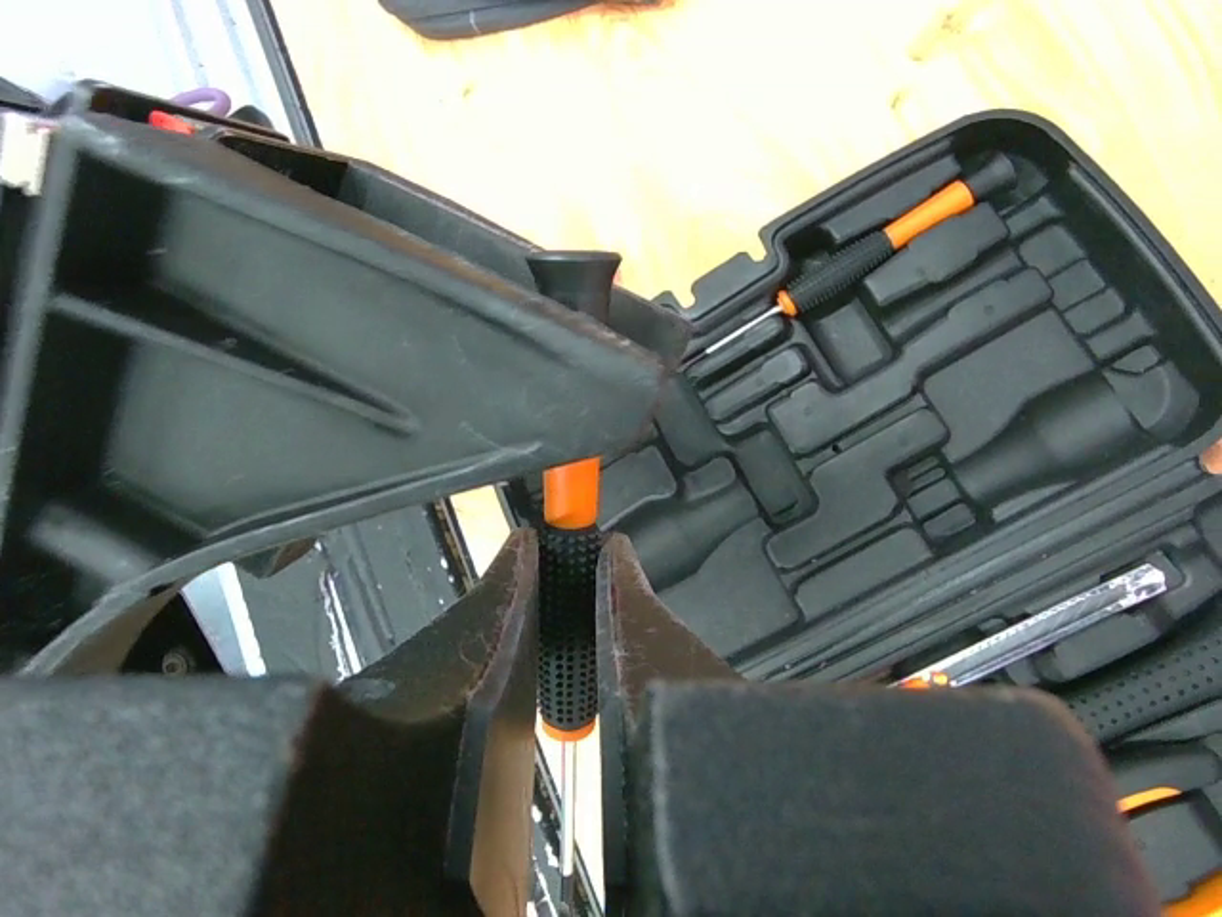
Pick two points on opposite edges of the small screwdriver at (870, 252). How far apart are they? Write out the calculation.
Real size ≈ 12.7 cm
Edge pixels: (710, 353), (1012, 164)
Size in pixels = √((1012 − 710)² + (353 − 164)²) = 356 px
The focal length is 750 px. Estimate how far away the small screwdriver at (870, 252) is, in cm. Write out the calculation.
Distance from the camera = focal length × real size ÷ size in pixels = 750 × 12.7 ÷ 356 = 26.8 cm
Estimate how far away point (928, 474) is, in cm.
27.5
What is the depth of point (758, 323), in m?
0.294
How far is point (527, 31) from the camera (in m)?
0.370
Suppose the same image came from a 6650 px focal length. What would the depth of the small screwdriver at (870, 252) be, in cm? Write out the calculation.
Distance from the camera = focal length × real size ÷ size in pixels = 6650 × 12.7 ÷ 356 = 237.2 cm
